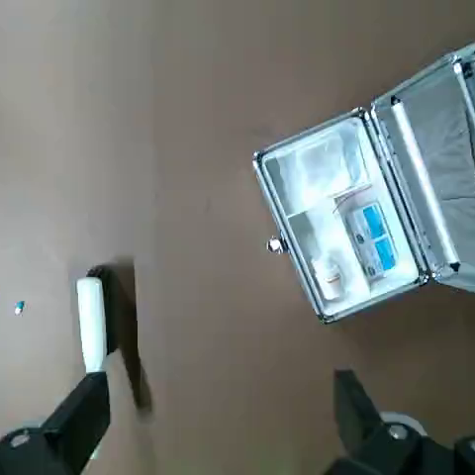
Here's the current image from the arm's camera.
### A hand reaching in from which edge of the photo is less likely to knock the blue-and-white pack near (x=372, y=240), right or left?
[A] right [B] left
B

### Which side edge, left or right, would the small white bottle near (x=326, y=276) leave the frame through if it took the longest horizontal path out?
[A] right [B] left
B

